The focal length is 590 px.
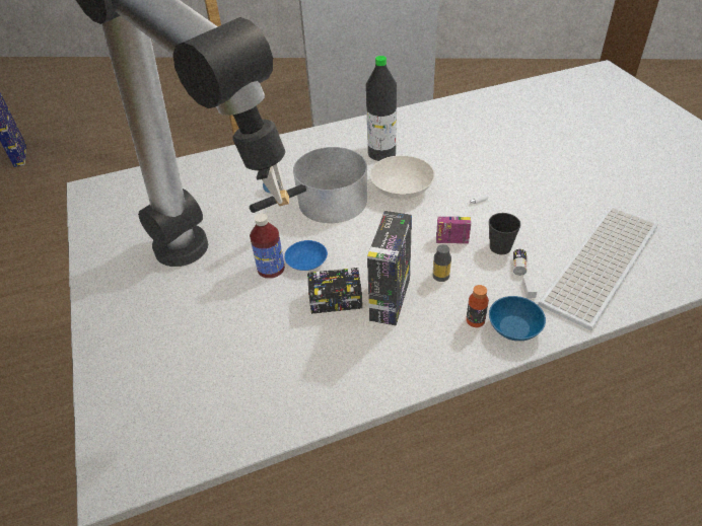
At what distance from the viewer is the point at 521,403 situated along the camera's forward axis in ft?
6.421

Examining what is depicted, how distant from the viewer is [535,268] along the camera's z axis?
4.732ft

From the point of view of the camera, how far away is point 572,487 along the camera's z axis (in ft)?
5.732

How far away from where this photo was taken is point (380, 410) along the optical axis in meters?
1.181

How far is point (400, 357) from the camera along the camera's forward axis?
1.272m

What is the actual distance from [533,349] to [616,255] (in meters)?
0.370

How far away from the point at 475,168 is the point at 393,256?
677 mm

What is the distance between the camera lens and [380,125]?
1707 mm

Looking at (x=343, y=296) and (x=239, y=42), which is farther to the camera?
(x=343, y=296)

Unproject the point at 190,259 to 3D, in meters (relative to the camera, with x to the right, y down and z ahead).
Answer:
(-0.404, -0.008, 1.498)

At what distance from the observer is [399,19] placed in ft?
8.237

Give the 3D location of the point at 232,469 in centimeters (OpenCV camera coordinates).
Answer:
(-21.9, 38.5, 111.0)

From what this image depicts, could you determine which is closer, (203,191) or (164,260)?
(164,260)

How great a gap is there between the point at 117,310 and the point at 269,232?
0.405 m

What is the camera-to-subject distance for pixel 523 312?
1326 mm

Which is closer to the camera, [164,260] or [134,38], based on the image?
[134,38]

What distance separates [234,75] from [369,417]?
0.687 metres
